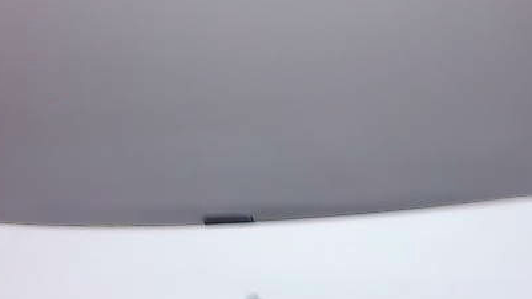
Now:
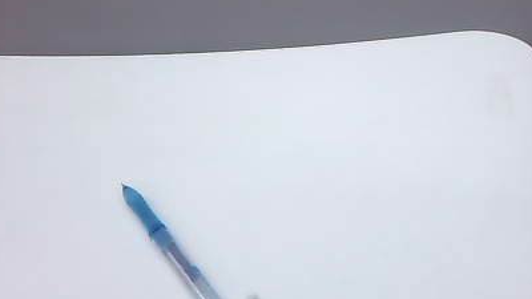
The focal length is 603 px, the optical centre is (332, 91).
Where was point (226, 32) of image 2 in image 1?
[292, 186]
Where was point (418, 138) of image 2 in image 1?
out of view
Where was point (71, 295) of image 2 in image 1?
out of view
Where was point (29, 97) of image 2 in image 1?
[122, 270]
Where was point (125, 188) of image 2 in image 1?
out of view
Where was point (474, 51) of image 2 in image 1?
out of view
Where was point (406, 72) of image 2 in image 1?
[472, 243]
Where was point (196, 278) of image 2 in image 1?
out of view
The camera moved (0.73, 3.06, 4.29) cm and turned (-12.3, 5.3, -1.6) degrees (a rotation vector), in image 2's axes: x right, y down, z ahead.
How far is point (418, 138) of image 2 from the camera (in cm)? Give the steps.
Same point in image 1: out of view, so can't triangulate
Depth by eye ≈ 39.4 cm
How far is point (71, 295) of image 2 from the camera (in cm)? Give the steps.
Same point in image 1: out of view, so can't triangulate
Depth by eye ≈ 32.8 cm
